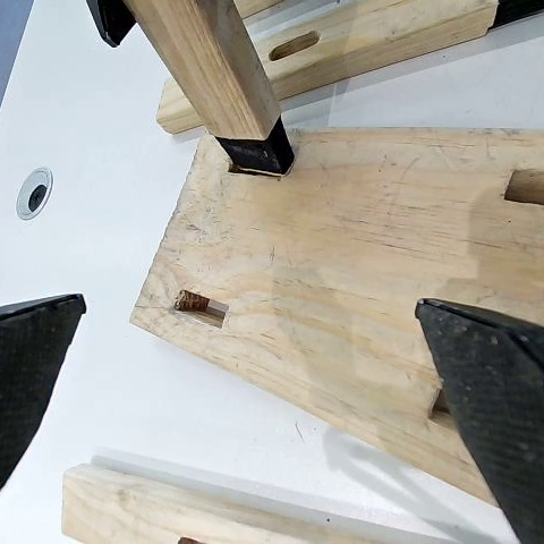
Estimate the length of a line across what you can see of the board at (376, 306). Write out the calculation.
Actual size ≈ 14.7 cm
Endpoints: (376, 129), (376, 445)
Apparent size = 445 - 129 = 316 px
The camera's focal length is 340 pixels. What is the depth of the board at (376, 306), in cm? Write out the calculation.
Depth = focal length × actual size / apparent size = 340 × 14.7 / 316 = 15.8 cm
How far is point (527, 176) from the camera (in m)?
0.140
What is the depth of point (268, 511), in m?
0.174
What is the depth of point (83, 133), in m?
0.344
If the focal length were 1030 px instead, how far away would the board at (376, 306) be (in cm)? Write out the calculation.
Depth = focal length × actual size / apparent size = 1030 × 14.7 / 316 = 47.9 cm
